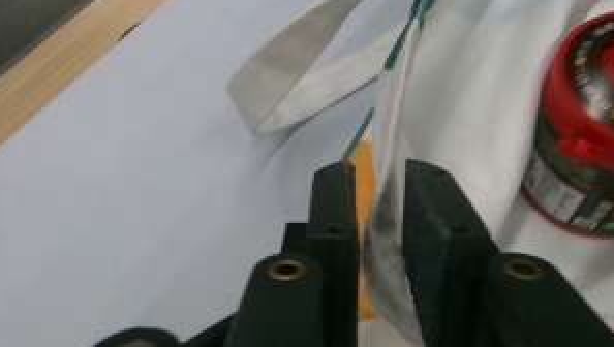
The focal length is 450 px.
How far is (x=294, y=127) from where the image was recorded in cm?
25.6

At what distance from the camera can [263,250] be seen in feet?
0.729

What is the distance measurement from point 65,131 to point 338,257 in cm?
27.2

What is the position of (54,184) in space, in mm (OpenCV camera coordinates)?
(-149, 7, 273)

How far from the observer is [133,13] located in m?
0.376

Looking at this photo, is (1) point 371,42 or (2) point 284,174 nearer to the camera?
(2) point 284,174

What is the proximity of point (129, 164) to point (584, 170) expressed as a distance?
0.764 ft

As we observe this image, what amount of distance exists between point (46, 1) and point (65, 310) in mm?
1569

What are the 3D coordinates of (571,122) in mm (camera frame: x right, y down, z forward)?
(90, -17, 147)

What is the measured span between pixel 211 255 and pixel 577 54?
0.182 meters

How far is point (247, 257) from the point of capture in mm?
223

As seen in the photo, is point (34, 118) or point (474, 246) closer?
point (474, 246)

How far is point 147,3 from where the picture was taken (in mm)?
379

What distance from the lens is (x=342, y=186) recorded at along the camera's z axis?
97 millimetres

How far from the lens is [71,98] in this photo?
309 mm

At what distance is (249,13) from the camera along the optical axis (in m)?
0.315

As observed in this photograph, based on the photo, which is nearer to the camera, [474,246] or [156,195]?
[474,246]

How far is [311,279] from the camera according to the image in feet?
0.226

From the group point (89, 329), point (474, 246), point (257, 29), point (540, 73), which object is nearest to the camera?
point (474, 246)

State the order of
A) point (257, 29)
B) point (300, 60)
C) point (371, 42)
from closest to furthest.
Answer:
point (300, 60) → point (371, 42) → point (257, 29)

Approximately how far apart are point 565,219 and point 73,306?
237 mm

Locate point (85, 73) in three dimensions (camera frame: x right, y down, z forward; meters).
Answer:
(-0.153, -0.070, 0.319)

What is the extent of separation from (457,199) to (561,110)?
0.090 meters
